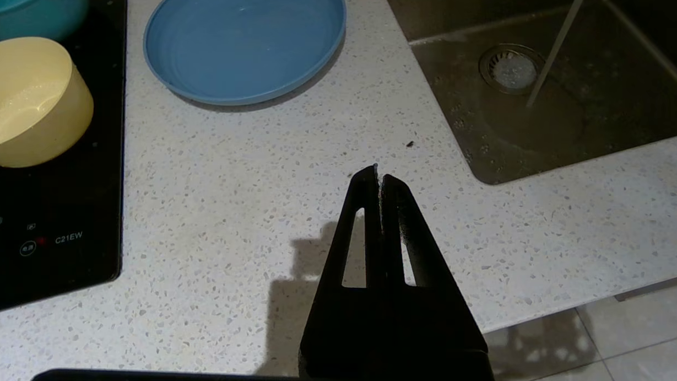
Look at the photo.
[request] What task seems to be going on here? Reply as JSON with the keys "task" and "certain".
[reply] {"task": "some kind of kitchen work at a counter, possibly handling or washing dishes", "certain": false}
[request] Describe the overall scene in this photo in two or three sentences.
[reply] A black two-fingered gripper reaches over a pale speckled kitchen countertop. A blue plate sits near the top, with a black cooktop holding a cream-coloured container and part of a teal one on the left. On the right is a dark sink with what looks like a stream of water running towards the drain, and a bit of tiled floor shows at the lower right.
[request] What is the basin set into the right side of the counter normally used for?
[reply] It is a sink, normally used for washing dishes, hands or food.
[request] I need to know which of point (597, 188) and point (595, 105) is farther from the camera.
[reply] point (595, 105)
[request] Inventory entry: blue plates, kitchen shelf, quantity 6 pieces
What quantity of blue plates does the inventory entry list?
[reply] The entry lists 6 pieces.
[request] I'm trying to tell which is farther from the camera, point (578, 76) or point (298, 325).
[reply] point (578, 76)
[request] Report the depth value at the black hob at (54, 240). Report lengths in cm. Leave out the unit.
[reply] 29.1
